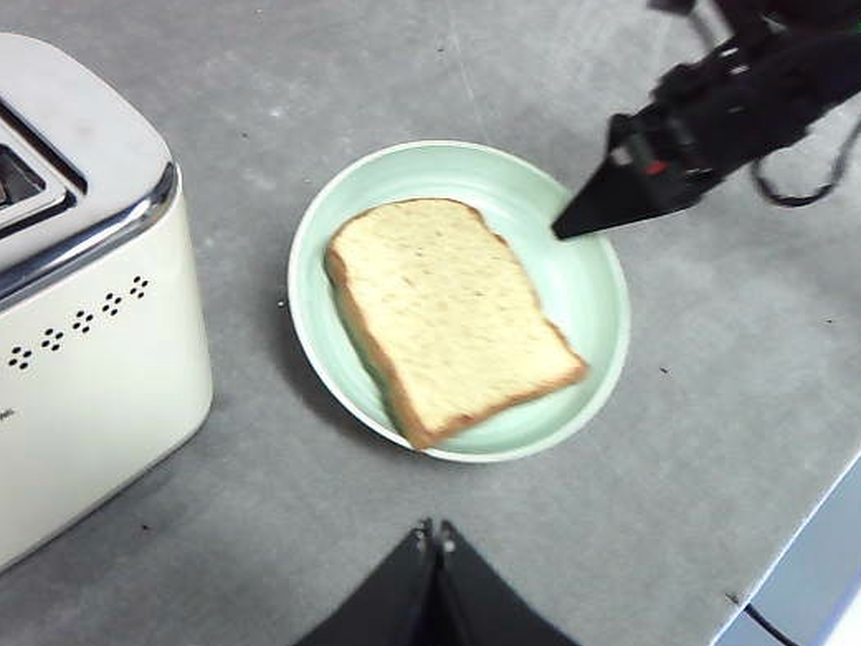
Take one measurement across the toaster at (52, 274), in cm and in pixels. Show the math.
True size ≈ 23.3 cm
Opposite edges: (52, 45), (52, 537)
Apparent size = 537 - 45 = 492 px
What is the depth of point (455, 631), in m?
0.096
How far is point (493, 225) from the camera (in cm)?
51.6
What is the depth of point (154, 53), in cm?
65.1
